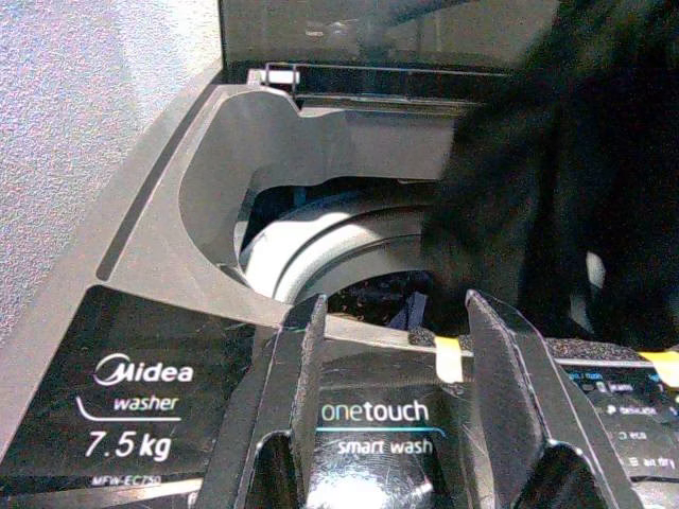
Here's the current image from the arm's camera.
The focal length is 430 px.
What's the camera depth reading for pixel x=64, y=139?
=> Approx. 16 in
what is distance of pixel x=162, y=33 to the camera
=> Approx. 21 in
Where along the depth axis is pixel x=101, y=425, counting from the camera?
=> Approx. 5 in
